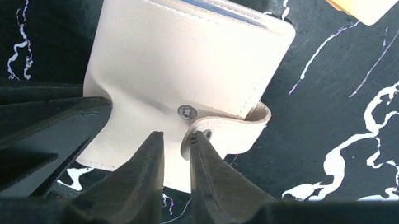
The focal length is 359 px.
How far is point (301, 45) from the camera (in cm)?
16.0
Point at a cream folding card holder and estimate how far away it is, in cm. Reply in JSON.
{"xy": [185, 64], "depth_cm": 14.9}
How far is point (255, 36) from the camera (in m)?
0.14
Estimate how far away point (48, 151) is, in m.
0.14
